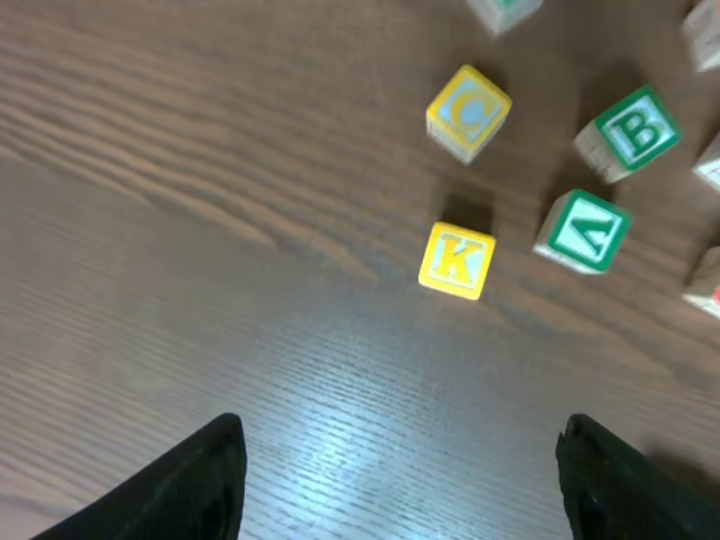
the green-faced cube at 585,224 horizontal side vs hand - right
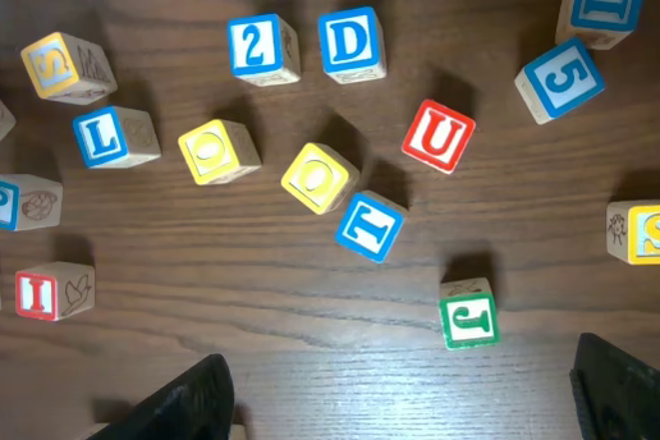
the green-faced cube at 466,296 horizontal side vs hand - right
